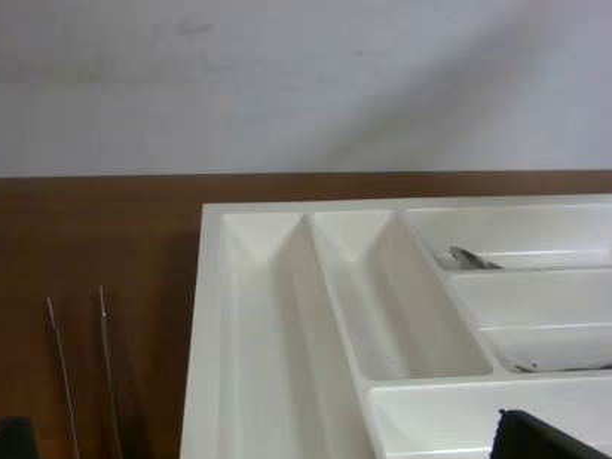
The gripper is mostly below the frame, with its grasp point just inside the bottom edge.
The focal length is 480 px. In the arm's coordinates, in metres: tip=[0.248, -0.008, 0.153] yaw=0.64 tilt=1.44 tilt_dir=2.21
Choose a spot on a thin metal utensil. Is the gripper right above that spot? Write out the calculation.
Thin metal utensil: pixel (48, 296)
Where the gripper would land: below the picture
Offset right in the picture: about -0.179 m
Offset up in the picture: about 0.259 m
Picture right, in the arm's axes = (cos(yaw), sin(yaw)) = (cos(0.64), sin(0.64)) = (0.802, 0.597)
Picture up, in the arm's axes = (-sin(yaw), cos(yaw)) = (-0.597, 0.802)
Move = offset right * picture right + offset up * picture up = -0.179 * (0.802, 0.597) + 0.259 * (-0.597, 0.802) = (-0.298, 0.101) m
Target = tip + move = (0.248, -0.008) + (-0.298, 0.101) = (-0.050, 0.093) m
Distance to move = sqrt((-0.298)^2 + 0.101^2) = 0.315 m
Lined up (within 0.02 m)? 0.315 >= 0.02, so no
